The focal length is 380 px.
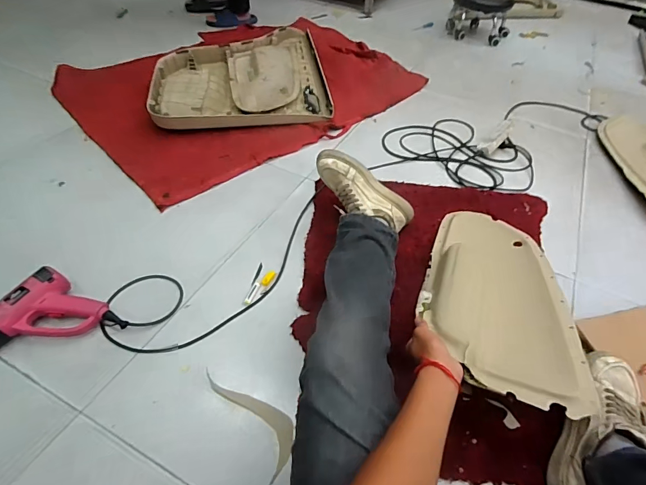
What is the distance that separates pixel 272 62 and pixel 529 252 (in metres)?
1.145

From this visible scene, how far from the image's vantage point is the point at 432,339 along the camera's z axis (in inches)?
22.79

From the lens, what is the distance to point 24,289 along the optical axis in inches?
30.81

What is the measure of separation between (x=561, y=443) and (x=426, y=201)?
65.9 centimetres

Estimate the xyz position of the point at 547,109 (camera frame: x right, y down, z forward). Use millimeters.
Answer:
(918, -543, 1516)

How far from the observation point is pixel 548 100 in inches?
61.87

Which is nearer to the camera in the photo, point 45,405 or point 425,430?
point 425,430

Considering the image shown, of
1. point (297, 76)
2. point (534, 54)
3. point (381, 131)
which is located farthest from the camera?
point (534, 54)

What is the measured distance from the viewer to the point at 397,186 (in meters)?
1.120

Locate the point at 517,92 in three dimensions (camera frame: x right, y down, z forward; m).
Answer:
(0.846, -0.650, 1.617)

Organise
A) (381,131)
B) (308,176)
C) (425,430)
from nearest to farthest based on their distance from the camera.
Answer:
(425,430) < (308,176) < (381,131)

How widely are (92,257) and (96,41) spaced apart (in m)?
1.387

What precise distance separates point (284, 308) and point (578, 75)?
1.837m

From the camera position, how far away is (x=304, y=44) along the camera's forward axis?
172.9cm

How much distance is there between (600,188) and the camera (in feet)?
3.776

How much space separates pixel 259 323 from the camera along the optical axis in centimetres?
81.6

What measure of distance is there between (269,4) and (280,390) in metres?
1.971

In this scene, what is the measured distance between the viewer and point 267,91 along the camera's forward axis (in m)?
1.358

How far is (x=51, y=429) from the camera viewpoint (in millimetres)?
683

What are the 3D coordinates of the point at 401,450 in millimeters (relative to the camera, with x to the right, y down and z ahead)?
(91, 239, 436)

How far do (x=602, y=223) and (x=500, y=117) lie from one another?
1.994 feet

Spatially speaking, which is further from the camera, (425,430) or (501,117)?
(501,117)

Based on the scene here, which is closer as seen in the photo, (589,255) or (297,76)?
(589,255)
